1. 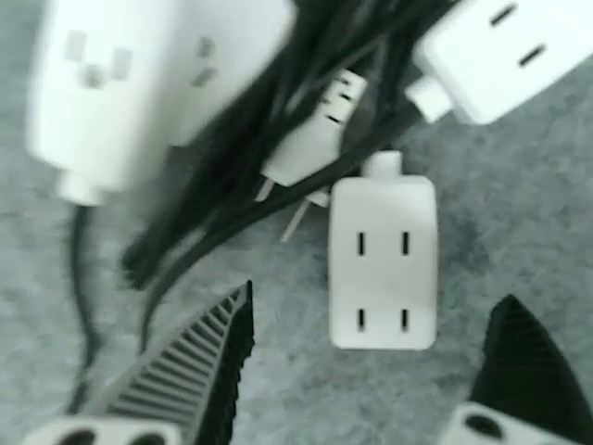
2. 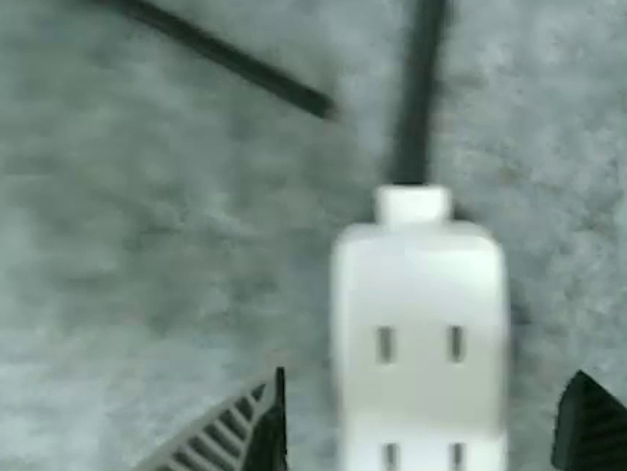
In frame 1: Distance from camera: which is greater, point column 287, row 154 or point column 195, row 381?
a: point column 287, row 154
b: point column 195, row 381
a
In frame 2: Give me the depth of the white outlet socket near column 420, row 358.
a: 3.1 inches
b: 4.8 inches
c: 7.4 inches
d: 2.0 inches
b
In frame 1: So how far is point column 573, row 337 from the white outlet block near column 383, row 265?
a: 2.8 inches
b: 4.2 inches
a
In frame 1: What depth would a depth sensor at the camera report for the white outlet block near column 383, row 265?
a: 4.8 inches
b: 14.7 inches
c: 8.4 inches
a
